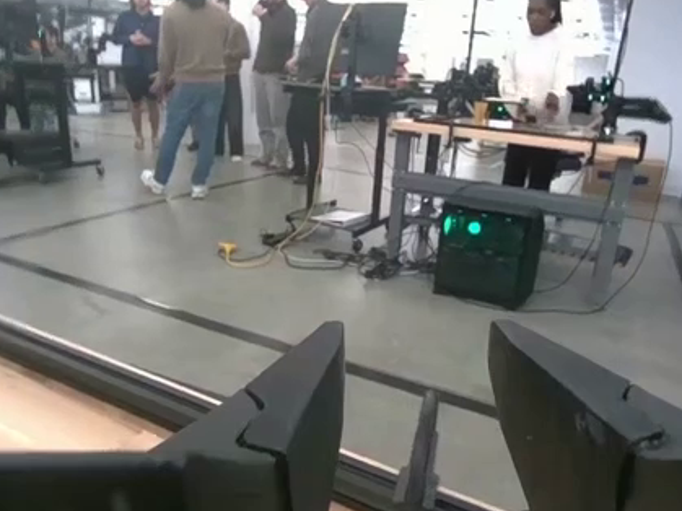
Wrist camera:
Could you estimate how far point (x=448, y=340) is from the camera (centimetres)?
Roughly 219.3 centimetres.
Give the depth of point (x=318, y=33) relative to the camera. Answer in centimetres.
Roughly 311.1 centimetres from the viewpoint.
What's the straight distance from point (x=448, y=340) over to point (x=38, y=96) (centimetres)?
Straight line: 391.0 centimetres.
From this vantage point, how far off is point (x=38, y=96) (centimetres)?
Close to 430.3 centimetres.
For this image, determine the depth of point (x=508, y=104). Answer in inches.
Roughly 108.8 inches from the viewpoint.
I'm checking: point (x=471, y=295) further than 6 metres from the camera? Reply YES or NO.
NO
